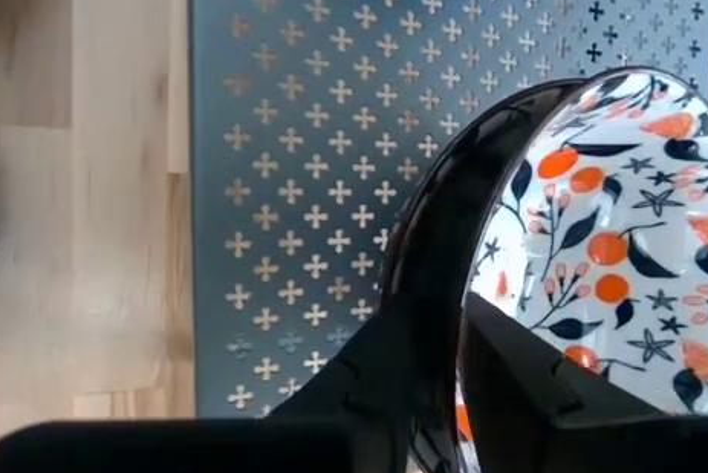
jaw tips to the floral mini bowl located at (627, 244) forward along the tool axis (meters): 0.06
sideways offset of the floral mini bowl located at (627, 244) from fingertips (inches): 3 right
